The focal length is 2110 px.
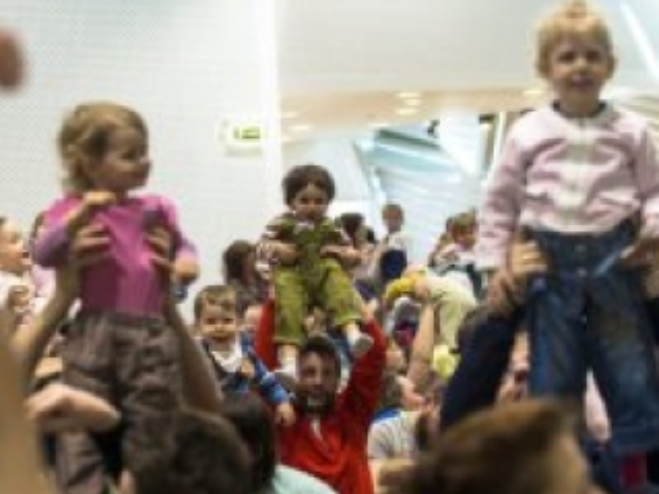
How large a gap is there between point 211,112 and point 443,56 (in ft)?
9.88

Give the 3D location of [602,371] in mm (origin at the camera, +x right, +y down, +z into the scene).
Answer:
(619, 282, 4804)

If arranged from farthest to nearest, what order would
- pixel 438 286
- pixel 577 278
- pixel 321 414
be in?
1. pixel 438 286
2. pixel 321 414
3. pixel 577 278

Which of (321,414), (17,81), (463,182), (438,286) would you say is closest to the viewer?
(17,81)

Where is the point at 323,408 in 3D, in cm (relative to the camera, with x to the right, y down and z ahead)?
(-2, 64, 842)

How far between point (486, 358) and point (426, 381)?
668 centimetres

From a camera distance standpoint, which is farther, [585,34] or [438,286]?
[438,286]

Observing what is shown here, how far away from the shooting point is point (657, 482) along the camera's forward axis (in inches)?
199

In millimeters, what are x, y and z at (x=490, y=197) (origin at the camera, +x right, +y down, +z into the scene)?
(395, -121, 5186)

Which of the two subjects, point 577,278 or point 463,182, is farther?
point 463,182

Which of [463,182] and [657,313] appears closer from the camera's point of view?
[657,313]

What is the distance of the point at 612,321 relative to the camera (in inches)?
190

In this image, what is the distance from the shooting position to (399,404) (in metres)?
10.1

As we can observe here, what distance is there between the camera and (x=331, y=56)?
65.7 feet

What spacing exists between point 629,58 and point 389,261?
433 cm

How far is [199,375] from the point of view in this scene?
5079 millimetres

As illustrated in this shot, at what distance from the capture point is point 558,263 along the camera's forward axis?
16.1 ft

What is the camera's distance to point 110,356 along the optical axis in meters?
4.87

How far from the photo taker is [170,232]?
4989 mm

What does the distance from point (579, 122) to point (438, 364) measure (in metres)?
6.42

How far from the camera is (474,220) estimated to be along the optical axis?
18362 millimetres

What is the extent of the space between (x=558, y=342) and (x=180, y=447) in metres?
1.05

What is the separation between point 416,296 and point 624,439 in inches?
351
